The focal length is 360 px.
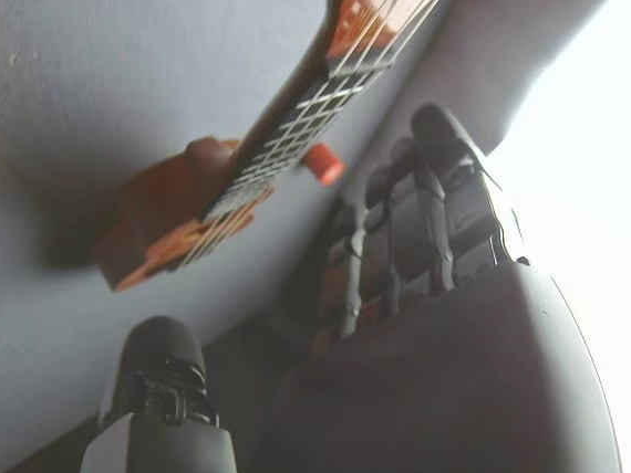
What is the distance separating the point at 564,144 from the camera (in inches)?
12.96

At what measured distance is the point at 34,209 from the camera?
0.210m

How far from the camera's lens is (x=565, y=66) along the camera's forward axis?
28.7cm

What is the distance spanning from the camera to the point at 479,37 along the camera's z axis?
0.313 m

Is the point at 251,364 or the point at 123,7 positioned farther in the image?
the point at 251,364

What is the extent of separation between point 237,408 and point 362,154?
48.1 cm

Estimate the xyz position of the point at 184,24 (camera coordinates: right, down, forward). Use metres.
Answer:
(-0.063, -0.102, 0.184)

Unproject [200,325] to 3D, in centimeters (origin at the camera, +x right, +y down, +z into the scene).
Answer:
(-17.3, 13.6, 55.6)

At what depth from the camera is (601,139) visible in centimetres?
31.0

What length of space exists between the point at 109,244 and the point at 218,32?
0.449 feet

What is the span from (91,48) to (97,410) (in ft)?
1.802

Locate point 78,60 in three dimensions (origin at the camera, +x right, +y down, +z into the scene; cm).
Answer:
(-10.2, -7.6, 16.6)

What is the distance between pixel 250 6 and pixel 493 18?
0.717 ft

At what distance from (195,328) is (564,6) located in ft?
1.845

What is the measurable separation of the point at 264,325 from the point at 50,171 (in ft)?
1.842

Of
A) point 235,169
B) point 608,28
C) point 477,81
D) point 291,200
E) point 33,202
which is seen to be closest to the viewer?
point 235,169

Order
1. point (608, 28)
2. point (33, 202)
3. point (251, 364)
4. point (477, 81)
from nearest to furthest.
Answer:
1. point (33, 202)
2. point (608, 28)
3. point (477, 81)
4. point (251, 364)

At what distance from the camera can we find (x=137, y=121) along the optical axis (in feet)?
0.683

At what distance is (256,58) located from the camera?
0.746ft

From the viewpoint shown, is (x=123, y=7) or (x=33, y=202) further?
(x=33, y=202)

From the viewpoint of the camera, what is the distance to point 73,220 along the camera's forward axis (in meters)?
0.234

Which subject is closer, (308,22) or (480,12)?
(308,22)

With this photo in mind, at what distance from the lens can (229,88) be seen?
0.762 feet
